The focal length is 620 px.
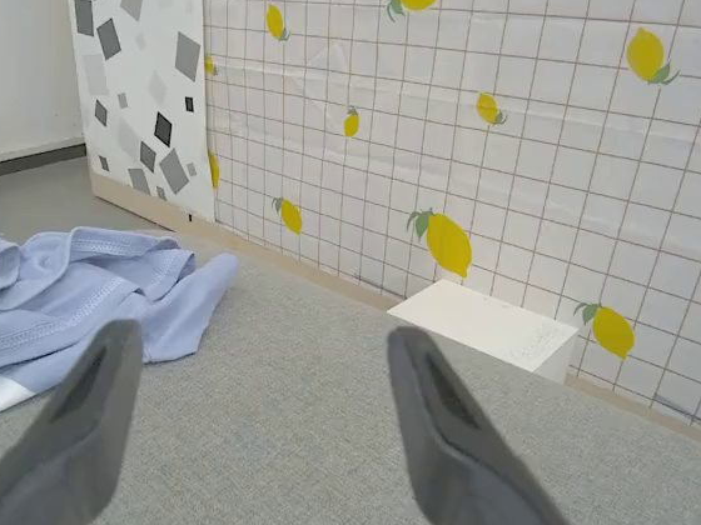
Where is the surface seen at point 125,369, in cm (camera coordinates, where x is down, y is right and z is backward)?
(1.8, -3.7, -9.8)

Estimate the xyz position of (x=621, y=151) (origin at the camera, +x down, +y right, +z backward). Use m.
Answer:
(-0.134, 0.325, -0.820)

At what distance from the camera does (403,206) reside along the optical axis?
104.1cm

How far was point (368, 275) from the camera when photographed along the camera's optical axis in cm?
113.4

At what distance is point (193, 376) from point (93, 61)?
52.00 inches

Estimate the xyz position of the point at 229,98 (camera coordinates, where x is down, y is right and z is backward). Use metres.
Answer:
(-0.325, -0.236, -1.207)

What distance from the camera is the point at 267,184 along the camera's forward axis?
1222 millimetres

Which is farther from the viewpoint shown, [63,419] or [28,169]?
[28,169]

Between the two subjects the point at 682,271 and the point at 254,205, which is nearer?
the point at 682,271

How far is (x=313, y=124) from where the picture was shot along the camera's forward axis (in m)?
1.10

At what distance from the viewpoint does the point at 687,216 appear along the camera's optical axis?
79.8 cm

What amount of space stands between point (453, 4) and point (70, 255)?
2.233ft

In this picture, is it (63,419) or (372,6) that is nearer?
(63,419)

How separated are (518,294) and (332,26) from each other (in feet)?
1.67

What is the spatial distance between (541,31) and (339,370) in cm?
61.0

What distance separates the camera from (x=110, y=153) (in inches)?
60.75

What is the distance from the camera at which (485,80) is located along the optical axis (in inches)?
35.22

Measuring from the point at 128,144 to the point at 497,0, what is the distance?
3.182 feet

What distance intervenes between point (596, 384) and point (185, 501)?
2.514 ft

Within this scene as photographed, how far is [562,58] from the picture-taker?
2.715 feet

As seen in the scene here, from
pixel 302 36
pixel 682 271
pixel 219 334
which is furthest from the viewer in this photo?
pixel 302 36

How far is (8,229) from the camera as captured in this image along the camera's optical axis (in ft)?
4.83

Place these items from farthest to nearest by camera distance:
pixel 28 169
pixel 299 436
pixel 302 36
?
pixel 28 169 → pixel 302 36 → pixel 299 436
